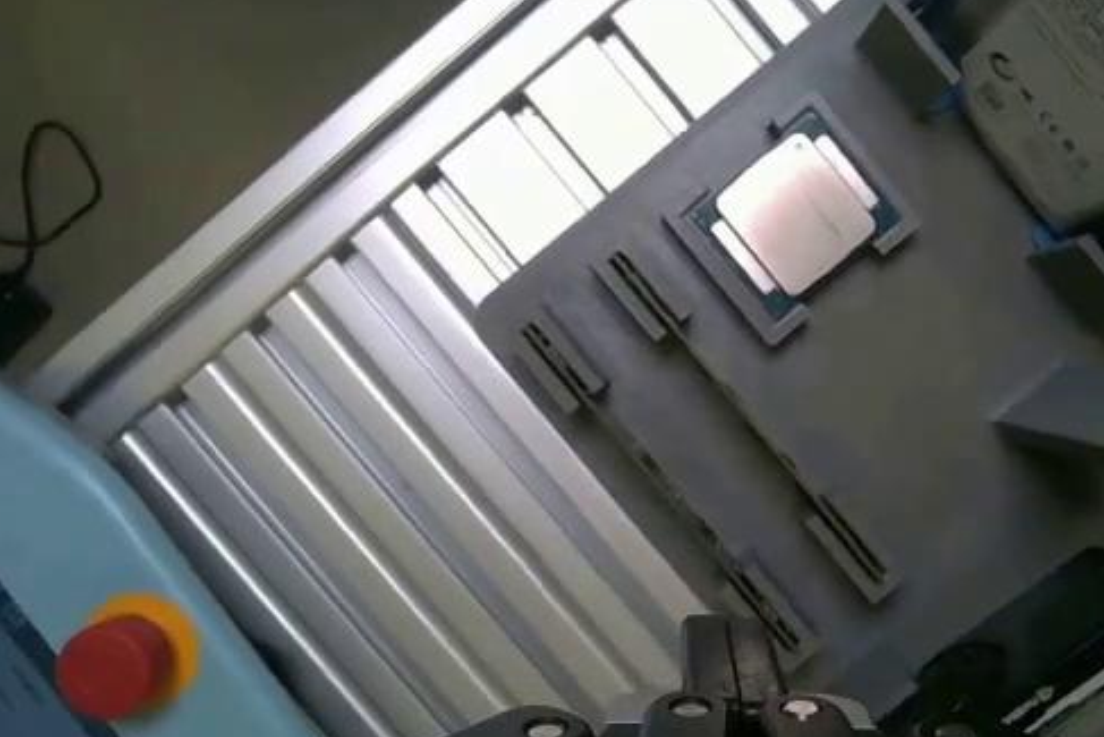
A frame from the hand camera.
Looking at the silver processor chip at column 799, row 209, how wide is it?
[a] 2.1 cm
[b] 4.4 cm
-> [b]
Looking at this photo, what's the depth of the silver processor chip at column 799, row 209?
[a] 17.9 cm
[b] 29.1 cm
-> [b]
